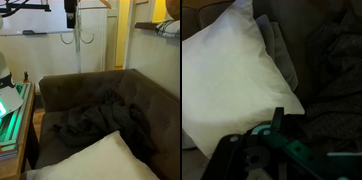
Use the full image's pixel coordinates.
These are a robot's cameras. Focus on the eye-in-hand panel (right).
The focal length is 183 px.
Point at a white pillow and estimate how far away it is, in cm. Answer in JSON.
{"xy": [221, 77], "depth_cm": 54.7}
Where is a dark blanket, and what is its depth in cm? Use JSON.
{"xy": [351, 82], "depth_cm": 69.2}
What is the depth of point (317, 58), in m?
0.731
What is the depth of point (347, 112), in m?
0.681
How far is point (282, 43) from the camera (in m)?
0.728
